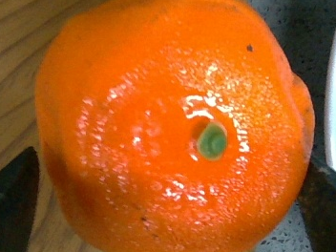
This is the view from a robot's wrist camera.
Before grasping, in my camera's picture, do I need to go up or down to point straight at the orange located at [171, 121]?
Answer:
Go up.
